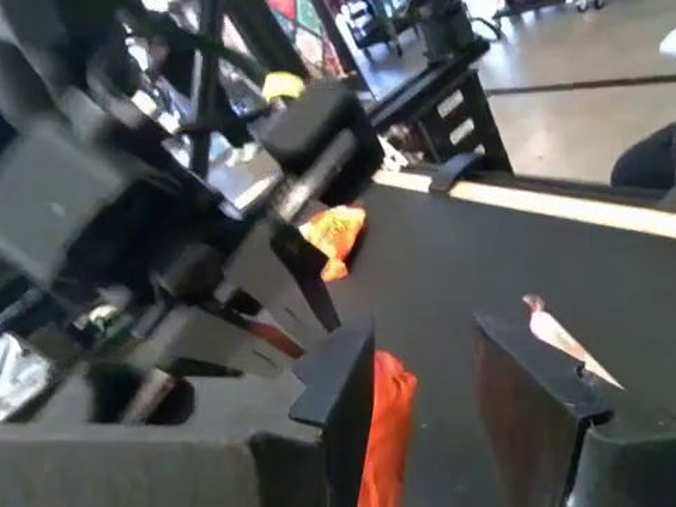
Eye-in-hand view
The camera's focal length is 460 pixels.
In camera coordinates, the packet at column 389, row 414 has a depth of 13.9 centimeters.
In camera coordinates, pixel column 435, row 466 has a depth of 20.0 centimeters.
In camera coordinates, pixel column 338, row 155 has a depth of 19.9 centimeters.
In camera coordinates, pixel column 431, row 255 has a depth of 32.6 centimeters.
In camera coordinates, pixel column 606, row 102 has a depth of 196.6 centimeters.
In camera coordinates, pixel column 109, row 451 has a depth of 3.6 centimeters.
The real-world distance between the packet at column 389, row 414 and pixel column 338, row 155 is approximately 11.1 centimeters.
